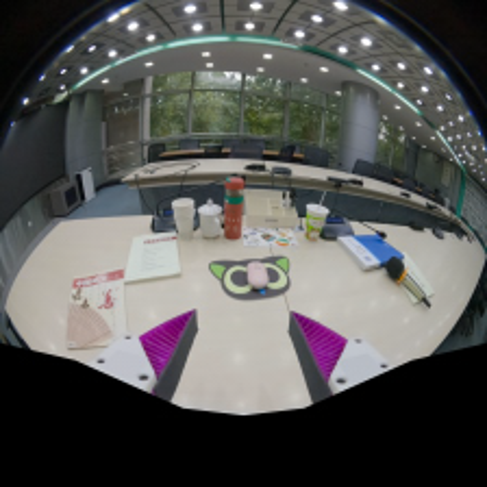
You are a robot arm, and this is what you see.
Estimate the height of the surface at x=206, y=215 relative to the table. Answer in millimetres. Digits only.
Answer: 98
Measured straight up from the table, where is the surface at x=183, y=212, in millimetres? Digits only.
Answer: 115
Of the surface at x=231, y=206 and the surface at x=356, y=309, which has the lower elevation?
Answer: surface at x=356, y=309
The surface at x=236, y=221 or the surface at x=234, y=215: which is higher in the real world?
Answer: surface at x=234, y=215
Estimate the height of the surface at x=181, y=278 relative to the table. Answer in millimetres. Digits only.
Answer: 0
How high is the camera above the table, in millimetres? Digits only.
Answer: 379
